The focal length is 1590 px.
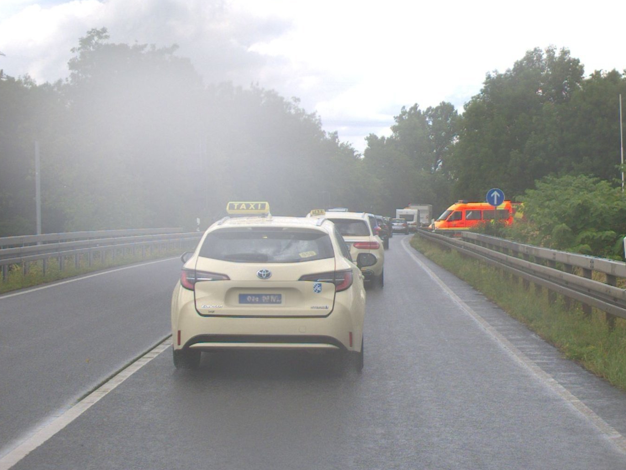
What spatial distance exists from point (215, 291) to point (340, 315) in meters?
1.08

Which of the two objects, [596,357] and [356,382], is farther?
[596,357]

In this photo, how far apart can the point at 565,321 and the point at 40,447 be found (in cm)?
1224

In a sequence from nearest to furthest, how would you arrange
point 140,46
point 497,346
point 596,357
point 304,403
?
point 304,403
point 596,357
point 497,346
point 140,46

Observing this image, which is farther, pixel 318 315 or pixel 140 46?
pixel 140 46

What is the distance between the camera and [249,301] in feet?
44.5

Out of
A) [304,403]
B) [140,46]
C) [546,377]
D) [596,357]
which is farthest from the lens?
[140,46]

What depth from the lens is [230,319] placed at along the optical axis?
1355 cm

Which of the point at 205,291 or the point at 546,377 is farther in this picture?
the point at 546,377

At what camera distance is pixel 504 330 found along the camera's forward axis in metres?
20.2

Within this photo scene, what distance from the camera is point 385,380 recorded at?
1418cm

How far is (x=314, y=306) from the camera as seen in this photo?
44.5 ft

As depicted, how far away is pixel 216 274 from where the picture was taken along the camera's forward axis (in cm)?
1365

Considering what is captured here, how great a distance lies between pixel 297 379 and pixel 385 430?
277cm

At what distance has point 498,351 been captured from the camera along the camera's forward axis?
56.7 feet

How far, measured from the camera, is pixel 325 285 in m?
13.6

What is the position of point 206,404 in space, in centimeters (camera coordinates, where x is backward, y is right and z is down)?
(-1294, -86, 137)

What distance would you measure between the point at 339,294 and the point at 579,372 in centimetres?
281

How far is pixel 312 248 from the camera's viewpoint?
14347 millimetres

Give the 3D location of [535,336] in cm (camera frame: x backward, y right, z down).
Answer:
(-1925, 270, 123)

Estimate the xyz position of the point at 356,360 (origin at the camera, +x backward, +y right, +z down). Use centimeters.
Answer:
(-1379, 38, 108)

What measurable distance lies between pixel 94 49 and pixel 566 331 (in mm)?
59288

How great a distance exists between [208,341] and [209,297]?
36 cm
